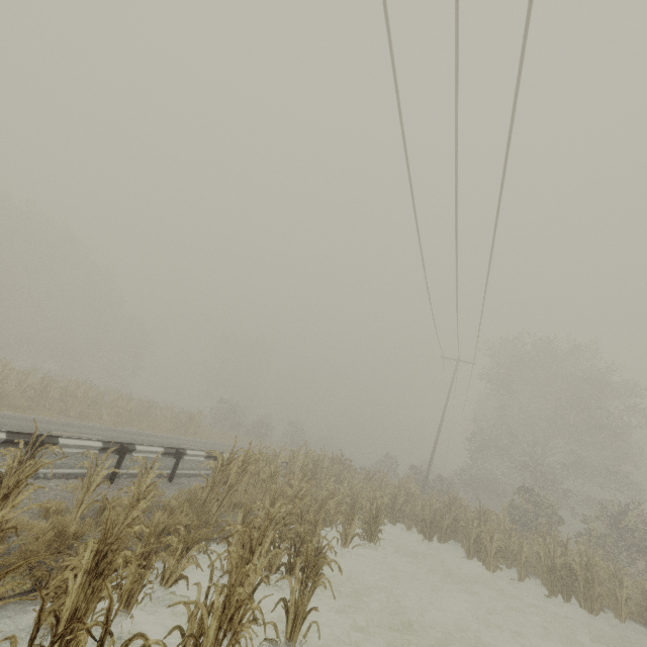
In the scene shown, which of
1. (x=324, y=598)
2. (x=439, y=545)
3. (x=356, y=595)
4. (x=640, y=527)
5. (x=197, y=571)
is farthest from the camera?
(x=640, y=527)

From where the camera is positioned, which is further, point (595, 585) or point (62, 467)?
point (595, 585)

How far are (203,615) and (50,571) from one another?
248 cm

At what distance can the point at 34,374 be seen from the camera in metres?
25.4

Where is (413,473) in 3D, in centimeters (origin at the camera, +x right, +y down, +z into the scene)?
(779, 1293, 2786)

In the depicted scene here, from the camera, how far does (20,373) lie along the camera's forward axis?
1505 centimetres

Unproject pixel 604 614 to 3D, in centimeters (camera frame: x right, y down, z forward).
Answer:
(901, 934, 1039)

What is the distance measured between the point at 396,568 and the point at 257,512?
201 inches

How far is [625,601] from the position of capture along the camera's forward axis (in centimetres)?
986

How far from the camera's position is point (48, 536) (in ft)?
13.8

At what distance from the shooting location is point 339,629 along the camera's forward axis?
6195 mm

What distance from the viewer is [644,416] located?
24.8 meters

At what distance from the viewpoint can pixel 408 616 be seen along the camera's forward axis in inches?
297

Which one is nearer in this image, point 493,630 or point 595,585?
point 493,630

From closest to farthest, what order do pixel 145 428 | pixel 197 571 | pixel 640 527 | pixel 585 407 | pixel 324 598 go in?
1. pixel 197 571
2. pixel 324 598
3. pixel 640 527
4. pixel 145 428
5. pixel 585 407

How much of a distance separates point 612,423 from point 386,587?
2583 centimetres

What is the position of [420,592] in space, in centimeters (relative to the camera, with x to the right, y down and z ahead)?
(272, 760, 912)

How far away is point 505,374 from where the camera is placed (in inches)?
1168

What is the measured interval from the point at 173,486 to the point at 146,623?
502 centimetres

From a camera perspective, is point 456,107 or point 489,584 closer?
point 456,107
